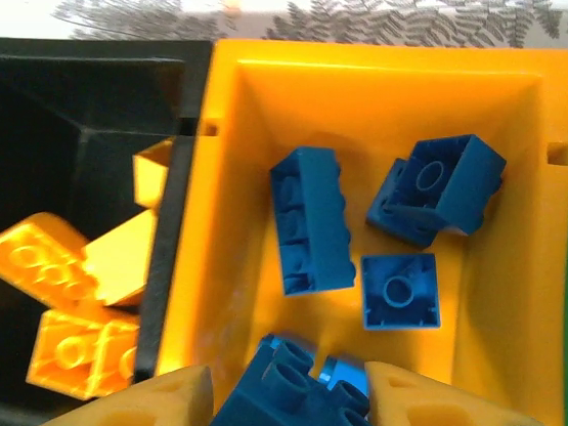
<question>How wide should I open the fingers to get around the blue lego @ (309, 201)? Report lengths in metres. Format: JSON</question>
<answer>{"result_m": 0.032}</answer>
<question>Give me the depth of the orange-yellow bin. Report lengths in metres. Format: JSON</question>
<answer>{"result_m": 0.155}</answer>
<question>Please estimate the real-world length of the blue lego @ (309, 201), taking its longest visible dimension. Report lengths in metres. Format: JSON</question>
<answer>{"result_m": 0.062}</answer>
